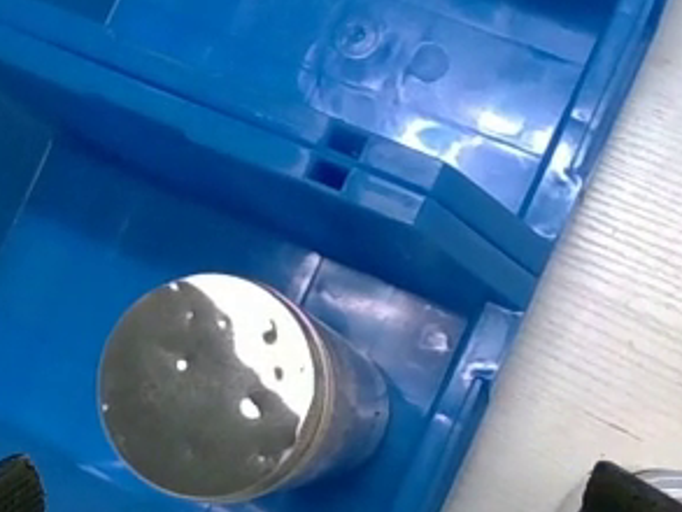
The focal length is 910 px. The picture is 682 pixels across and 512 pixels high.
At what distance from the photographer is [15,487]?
0.452 ft

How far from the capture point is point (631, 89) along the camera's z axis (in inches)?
14.93

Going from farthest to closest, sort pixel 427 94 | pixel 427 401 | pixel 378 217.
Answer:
pixel 427 94, pixel 427 401, pixel 378 217

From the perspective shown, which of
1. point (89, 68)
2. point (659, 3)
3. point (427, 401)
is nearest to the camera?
point (89, 68)

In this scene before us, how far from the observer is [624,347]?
356mm

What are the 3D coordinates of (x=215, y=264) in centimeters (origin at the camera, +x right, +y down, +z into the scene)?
(-5.3, 0.4, 39.2)

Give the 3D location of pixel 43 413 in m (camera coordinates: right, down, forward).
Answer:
(-0.129, 0.068, 0.390)

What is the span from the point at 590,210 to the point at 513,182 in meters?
0.03

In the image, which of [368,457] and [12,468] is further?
[368,457]

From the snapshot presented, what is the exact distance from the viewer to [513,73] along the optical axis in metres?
0.39

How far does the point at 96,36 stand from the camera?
0.981 feet

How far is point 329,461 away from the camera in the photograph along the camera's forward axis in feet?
0.91

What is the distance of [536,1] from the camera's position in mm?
391

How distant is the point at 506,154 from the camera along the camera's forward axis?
37.8 centimetres

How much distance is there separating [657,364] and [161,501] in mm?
209

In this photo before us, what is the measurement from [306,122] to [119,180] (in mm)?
154

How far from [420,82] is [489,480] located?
167mm

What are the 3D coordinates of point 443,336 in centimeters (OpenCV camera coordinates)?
(4.1, 3.3, 36.6)

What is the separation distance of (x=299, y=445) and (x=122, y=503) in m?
0.16

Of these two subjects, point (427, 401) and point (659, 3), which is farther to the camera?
point (427, 401)

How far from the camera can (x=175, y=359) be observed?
22.6 centimetres

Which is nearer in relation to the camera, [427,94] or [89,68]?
[89,68]

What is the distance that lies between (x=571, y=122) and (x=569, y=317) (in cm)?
8.1
